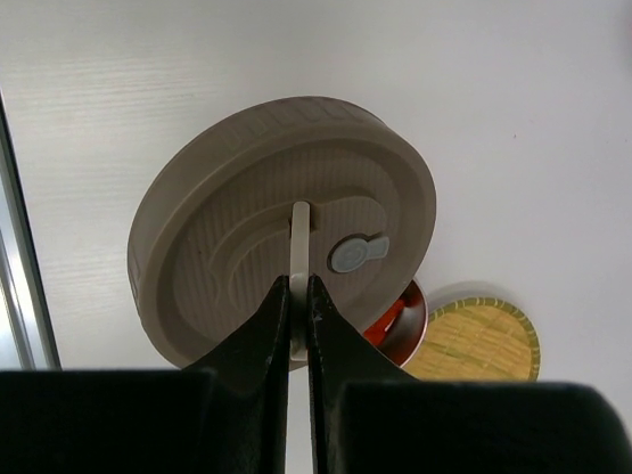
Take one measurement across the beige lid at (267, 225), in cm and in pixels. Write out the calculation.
Real size ≈ 10.7 cm
Edges: (128, 254), (434, 191)
Size in pixels = sqrt((434 - 128)^2 + (254 - 191)^2) = 312 px
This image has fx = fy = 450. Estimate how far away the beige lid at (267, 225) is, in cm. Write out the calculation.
Distance from the camera = focal length * real size / size in pixels = 450 * 10.7 / 312 = 15.4 cm
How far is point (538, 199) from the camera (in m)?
0.440
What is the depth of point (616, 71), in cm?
42.8
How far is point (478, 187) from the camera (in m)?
0.420
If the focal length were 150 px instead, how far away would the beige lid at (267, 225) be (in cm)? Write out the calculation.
Distance from the camera = focal length * real size / size in pixels = 150 * 10.7 / 312 = 5.1 cm
